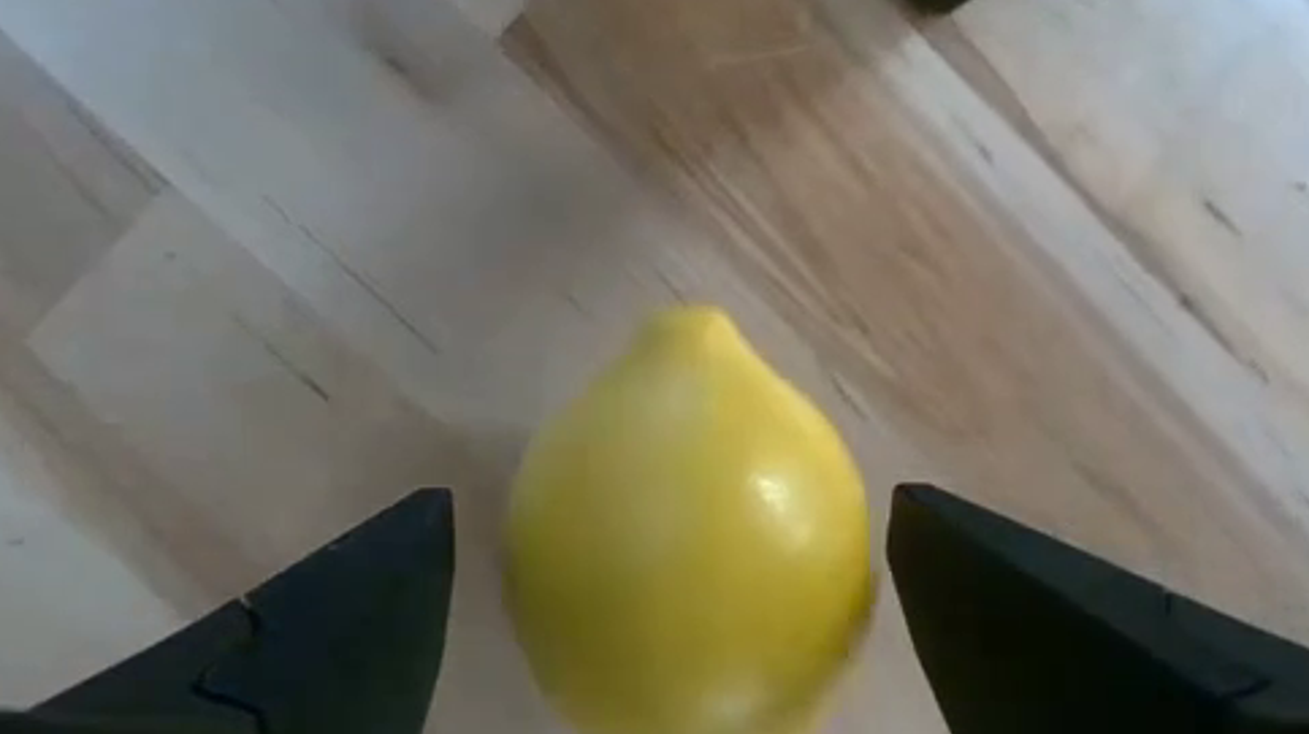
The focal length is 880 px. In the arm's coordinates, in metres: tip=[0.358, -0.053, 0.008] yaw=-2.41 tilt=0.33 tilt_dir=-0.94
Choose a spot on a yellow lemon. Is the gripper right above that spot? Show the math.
Yellow lemon: pixel (687, 537)
Spot straight below the gripper: (693, 519)
Offset right in the image ~ -0.003 m
Offset up in the image ~ 0.001 m
Image right, in the arm's axes = (cos(yaw), sin(yaw)) = (cos(-2.41), sin(-2.41)) = (-0.744, -0.668)
Image up, in the arm's axes = (-sin(yaw), cos(yaw)) = (0.668, -0.744)
Move = offset right * image right + offset up * image up = -0.003 * (-0.744, -0.668) + 0.001 * (0.668, -0.744) = (0.003, 0.001) m
Target = tip + move = (0.358, -0.053) + (0.003, 0.001) = (0.361, -0.052) m
Distance to move = sqrt(0.003**2 + 0.001**2) = 0.003 m
Lined up (within 0.02 m)? 0.003 < 0.02, so yes
